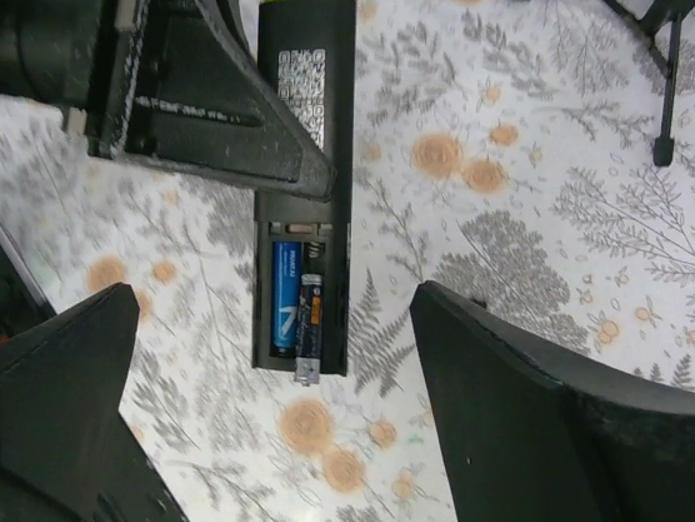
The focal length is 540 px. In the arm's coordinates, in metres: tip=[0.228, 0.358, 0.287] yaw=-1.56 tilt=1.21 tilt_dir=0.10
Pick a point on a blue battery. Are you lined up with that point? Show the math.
Blue battery: at (286, 294)
Spot straight below the gripper: (317, 327)
Gap right in the image ≈ -0.012 m
Gap up in the image ≈ 0.013 m
Image right, in the arm's axes = (cos(yaw), sin(yaw)) = (cos(-1.56), sin(-1.56)) = (0.011, -1.000)
Image up, in the arm's axes = (-sin(yaw), cos(yaw)) = (1.000, 0.011)
Move = gap right · image right + gap up · image up = -0.012 · (0.011, -1.000) + 0.013 · (1.000, 0.011) = (0.013, 0.012) m
Goal = tip + move = (0.228, 0.358) + (0.013, 0.012) = (0.241, 0.370) m
Length of the move = √(0.013² + 0.012²) = 0.018 m
Lined up (within 0.02 m)? 0.018 < 0.02, so yes
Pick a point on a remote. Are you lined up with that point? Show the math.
Remote: at (304, 84)
Spot straight below the gripper: (317, 327)
Gap right in the image ≈ 0.003 m
Gap up in the image ≈ 0.090 m
Image right, in the arm's axes = (cos(yaw), sin(yaw)) = (cos(-1.56), sin(-1.56)) = (0.011, -1.000)
Image up, in the arm's axes = (-sin(yaw), cos(yaw)) = (1.000, 0.011)
Move = gap right · image right + gap up · image up = 0.003 · (0.011, -1.000) + 0.090 · (1.000, 0.011) = (0.090, -0.002) m
Goal = tip + move = (0.228, 0.358) + (0.090, -0.002) = (0.318, 0.356) m
Length of the move = √(0.090² + (-0.002)²) = 0.090 m
Lined up (within 0.02 m)? 0.090 ≥ 0.02, so no
